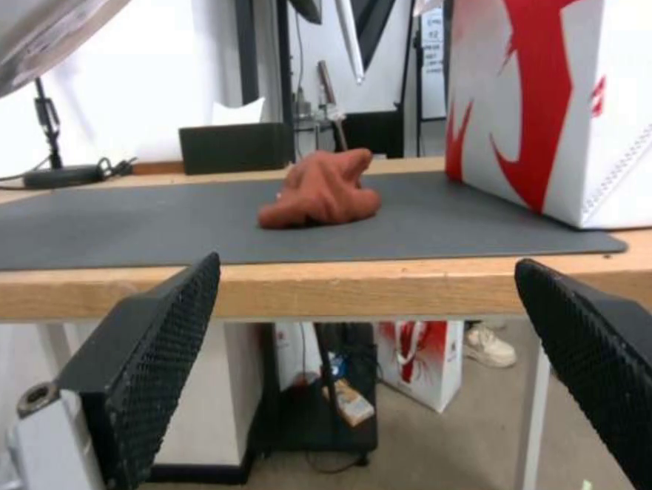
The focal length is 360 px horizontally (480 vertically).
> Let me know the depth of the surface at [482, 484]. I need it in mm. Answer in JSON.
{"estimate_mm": 1047}
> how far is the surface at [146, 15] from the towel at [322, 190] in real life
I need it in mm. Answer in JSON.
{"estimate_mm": 791}
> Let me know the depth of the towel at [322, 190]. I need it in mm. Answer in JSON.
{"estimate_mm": 343}
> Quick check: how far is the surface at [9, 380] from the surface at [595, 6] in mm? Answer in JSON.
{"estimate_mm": 1550}
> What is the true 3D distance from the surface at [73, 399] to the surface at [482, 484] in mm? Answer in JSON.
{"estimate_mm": 1217}
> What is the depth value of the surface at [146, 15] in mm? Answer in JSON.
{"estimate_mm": 887}
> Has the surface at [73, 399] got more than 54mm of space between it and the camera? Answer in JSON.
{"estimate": true}
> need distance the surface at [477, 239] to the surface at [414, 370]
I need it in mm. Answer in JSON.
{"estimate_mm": 1132}
